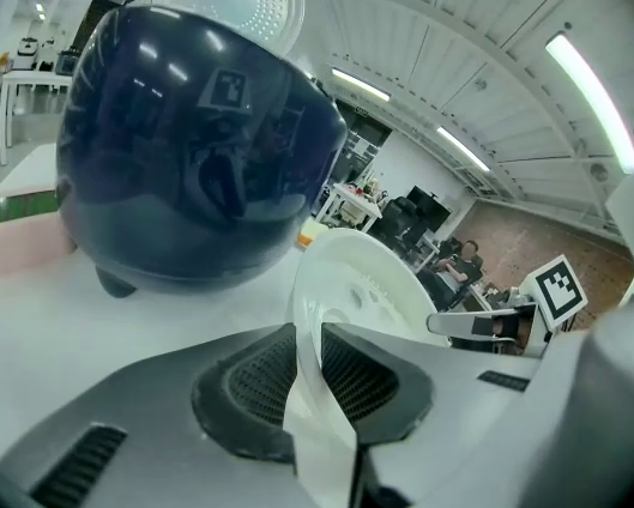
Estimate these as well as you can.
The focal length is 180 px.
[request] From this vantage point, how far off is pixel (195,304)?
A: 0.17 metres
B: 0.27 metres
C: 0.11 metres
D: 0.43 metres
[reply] A: 0.17 metres
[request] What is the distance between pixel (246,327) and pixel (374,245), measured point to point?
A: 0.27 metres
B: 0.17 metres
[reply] B: 0.17 metres
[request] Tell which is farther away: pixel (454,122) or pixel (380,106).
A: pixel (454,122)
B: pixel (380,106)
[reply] B: pixel (380,106)
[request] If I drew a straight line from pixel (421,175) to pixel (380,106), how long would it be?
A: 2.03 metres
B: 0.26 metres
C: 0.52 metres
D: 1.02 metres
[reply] A: 2.03 metres
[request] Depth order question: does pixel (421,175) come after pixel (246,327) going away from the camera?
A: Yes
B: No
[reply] A: Yes
